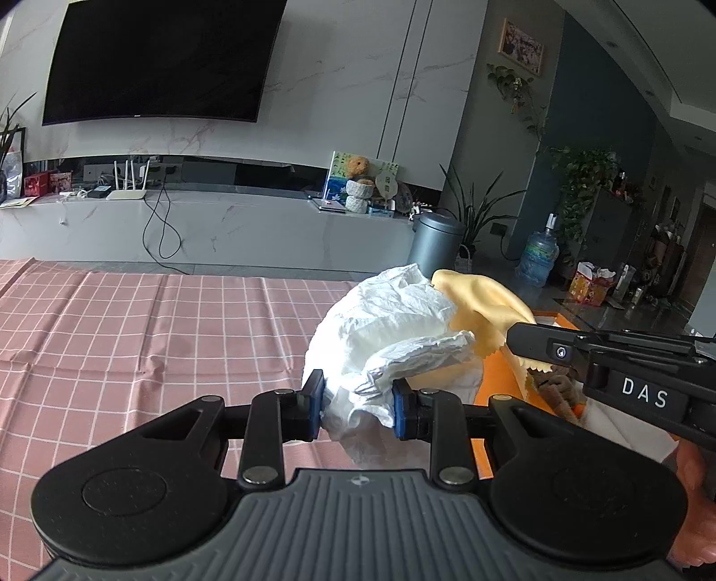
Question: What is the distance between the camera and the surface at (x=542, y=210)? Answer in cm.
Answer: 227.3 centimeters

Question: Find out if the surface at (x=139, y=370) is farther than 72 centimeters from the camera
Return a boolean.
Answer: false

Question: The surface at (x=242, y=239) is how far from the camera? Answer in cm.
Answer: 143.7 centimeters

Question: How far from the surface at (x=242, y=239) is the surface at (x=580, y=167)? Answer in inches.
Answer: 94.8 inches

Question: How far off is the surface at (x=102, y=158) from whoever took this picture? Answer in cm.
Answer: 118.6 centimeters

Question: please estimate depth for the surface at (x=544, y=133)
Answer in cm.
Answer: 193.7 centimeters

